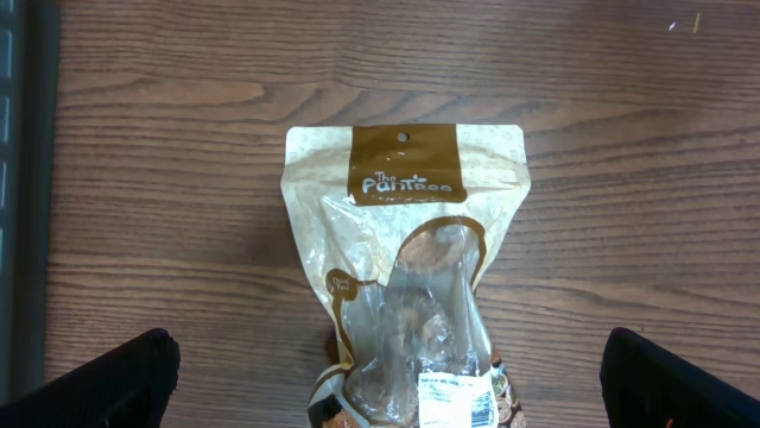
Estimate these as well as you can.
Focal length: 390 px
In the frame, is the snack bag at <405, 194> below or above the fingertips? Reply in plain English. In the frame, the snack bag at <405, 194> is above the fingertips.
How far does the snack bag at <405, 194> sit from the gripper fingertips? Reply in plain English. The gap from the gripper tips to the snack bag at <405, 194> is around 14.1 cm.
